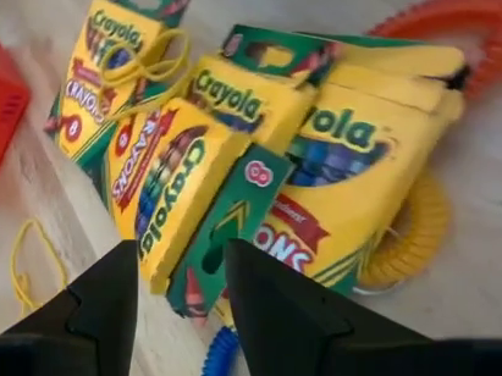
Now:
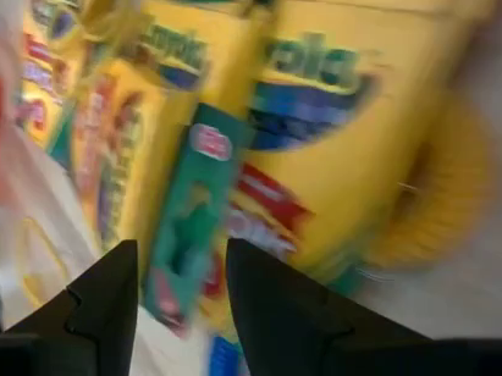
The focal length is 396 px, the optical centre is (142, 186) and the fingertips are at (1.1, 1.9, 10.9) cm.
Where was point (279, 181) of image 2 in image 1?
[304, 208]
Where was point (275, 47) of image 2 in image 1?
[314, 112]
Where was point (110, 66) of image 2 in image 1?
[168, 102]
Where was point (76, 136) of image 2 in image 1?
[113, 152]
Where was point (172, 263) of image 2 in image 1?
[203, 261]
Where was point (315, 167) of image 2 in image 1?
[334, 201]
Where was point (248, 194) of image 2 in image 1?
[276, 215]
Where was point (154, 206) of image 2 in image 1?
[198, 215]
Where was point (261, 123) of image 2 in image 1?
[296, 165]
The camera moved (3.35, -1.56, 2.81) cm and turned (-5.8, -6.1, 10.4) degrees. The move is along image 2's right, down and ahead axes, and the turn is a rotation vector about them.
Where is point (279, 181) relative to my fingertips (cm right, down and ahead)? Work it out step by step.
In image 1: (304, 208)
Lens distortion: small
Without the rotation = (304, 208) rotated by (5.8, 6.1, -10.4) degrees = (354, 133)
Parallax in x = 354 − 279 = 75 px
Pixels from centre = 354 − 142 = 212 px
Depth = (focal length × move right − pixels from centre × move ahead) ÷ parallax = (396 × 3.35 − 212 × 2.81) ÷ 75 = (1326.6 − 595.72) ÷ 75 = 730.88 ÷ 75 = 9.7 cm
Right of the camera = (x − centre x) × depth ÷ focal length = (279 − 142) × 9.7 ÷ 396 = 3.4 cm
Down from the camera = (y − centre y) × depth ÷ focal length = (181 − 186) × 9.7 ÷ 396 = -0.1 cm
From the fingertips = (right, down, depth) − fingertips = (3.4, -0.1, 9.7) − (1.1, 1.9, 10.9) = (2.3, -2.0, -1.2) cm
Would the fingertips close on that exact spot? no
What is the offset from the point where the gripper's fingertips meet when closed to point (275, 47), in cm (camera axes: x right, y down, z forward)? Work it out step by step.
In image 1: (314, 112)
Lens distortion: small
Without the rotation = (314, 112) rotated by (5.8, 6.1, -10.4) degrees = (351, 28)
Parallax in x = 351 − 275 = 76 px
Pixels from centre = 351 − 142 = 209 px
Depth = (focal length × move right − pixels from centre × move ahead) ÷ parallax = (396 × 3.35 − 209 × 2.81) ÷ 76 = (1326.6 − 587.29) ÷ 76 = 739.31 ÷ 76 = 9.7 cm
Right of the camera = (x − centre x) × depth ÷ focal length = (275 − 142) × 9.7 ÷ 396 = 3.3 cm
Down from the camera = (y − centre y) × depth ÷ focal length = (47 − 186) × 9.7 ÷ 396 = -3.4 cm
From the fingertips = (right, down, depth) − fingertips = (3.3, -3.4, 9.7) − (1.1, 1.9, 10.9) = (2.2, -5.3, -1.2) cm
Would the fingertips close on that exact spot? no
